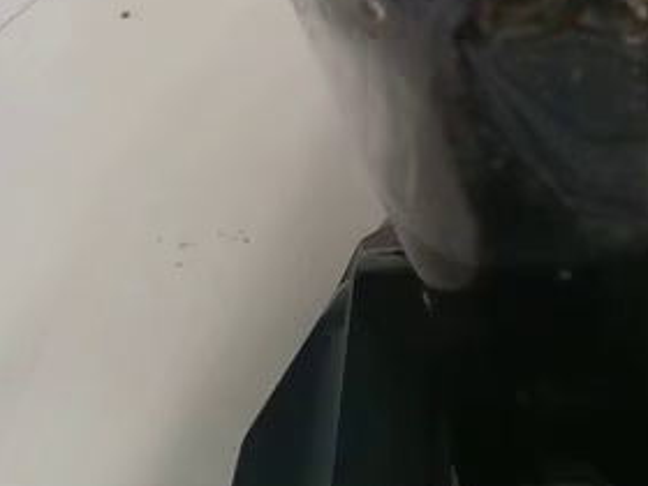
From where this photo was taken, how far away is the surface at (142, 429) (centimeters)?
~18.0 centimeters
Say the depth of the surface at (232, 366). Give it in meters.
~0.189 meters
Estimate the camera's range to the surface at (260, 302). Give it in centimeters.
~20.0 centimeters
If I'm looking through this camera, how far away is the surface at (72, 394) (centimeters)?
~18.7 centimeters
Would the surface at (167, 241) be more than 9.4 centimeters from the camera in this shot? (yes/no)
yes
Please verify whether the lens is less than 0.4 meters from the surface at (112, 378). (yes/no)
yes
